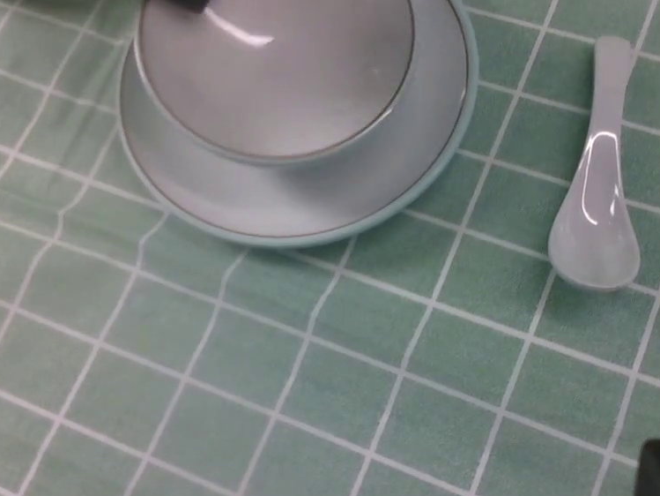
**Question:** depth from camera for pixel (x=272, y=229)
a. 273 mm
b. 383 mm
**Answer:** b

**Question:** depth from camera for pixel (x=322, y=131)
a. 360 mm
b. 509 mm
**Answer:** a

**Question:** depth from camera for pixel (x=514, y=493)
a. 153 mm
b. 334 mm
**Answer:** b

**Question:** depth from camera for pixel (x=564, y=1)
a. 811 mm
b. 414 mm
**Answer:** b

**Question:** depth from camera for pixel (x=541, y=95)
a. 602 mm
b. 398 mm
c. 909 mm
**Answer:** b

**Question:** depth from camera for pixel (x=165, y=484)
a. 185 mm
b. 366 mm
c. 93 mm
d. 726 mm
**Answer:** b

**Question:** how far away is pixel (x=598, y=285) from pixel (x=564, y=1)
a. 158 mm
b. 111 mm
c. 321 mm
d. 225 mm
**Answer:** a

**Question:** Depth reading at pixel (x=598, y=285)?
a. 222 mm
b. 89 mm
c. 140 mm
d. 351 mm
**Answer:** d

